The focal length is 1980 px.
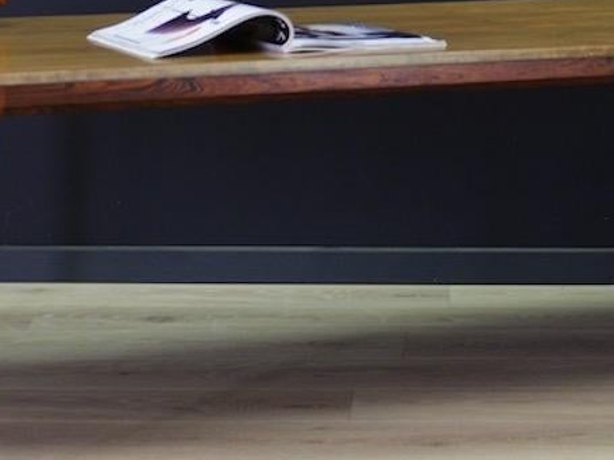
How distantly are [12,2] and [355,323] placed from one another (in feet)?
3.12

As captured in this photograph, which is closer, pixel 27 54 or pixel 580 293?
pixel 27 54

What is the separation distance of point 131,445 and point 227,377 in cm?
39

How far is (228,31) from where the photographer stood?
2778mm

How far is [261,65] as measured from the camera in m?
2.68

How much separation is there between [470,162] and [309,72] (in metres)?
1.30

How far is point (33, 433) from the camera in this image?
3036 millimetres

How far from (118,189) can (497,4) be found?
929mm

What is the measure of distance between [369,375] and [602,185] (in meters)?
0.86

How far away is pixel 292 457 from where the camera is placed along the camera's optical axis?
290cm

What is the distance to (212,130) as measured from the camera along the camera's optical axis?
3966 millimetres

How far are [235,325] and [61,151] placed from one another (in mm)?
581

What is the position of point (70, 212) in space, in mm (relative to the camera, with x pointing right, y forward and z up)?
(-470, 4008, 36)

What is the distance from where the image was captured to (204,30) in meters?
2.75

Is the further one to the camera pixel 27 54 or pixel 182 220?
pixel 182 220

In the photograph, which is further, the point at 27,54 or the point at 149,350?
the point at 149,350

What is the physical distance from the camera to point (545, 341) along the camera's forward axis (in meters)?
3.52

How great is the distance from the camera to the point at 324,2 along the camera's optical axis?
390 centimetres

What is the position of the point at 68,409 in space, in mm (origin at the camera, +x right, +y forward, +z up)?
(-371, 3155, -279)

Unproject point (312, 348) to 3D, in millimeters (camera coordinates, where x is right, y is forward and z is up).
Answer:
(10, 3503, -208)

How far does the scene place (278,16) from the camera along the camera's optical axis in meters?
2.77
